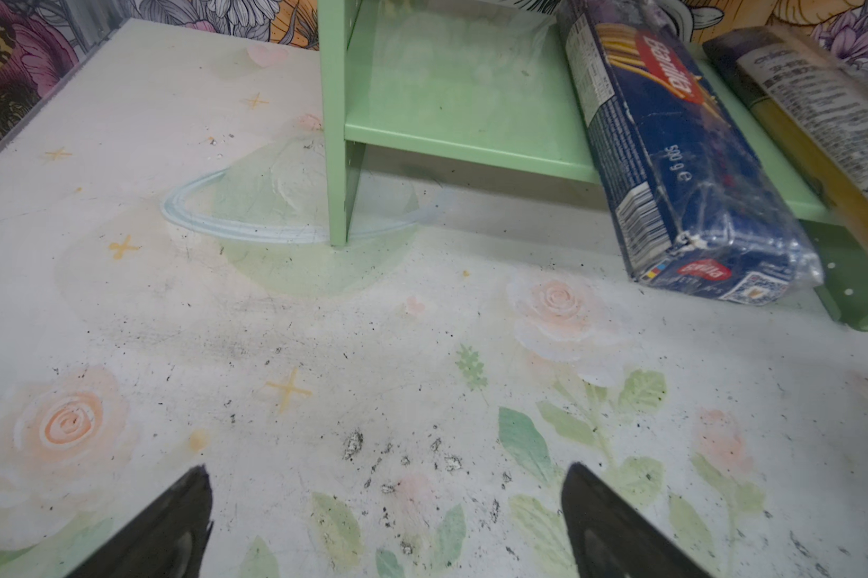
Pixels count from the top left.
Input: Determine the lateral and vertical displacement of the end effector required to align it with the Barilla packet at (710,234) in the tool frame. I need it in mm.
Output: right 139 millimetres, then up 37 millimetres
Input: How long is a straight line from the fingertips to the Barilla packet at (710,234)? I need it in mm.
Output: 167 millimetres
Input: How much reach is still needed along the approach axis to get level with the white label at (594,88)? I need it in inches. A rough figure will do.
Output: 8 inches
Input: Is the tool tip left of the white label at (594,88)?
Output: yep
